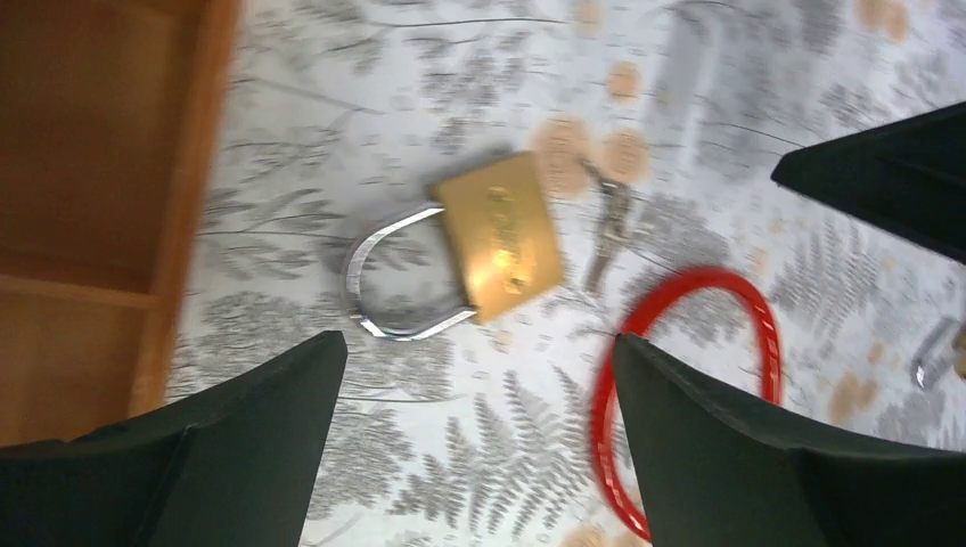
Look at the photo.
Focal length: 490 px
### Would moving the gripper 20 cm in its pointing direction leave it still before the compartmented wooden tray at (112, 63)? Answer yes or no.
no

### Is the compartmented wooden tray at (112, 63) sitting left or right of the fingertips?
left

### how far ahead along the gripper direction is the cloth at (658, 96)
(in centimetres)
16.5

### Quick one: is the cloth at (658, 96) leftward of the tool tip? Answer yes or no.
no

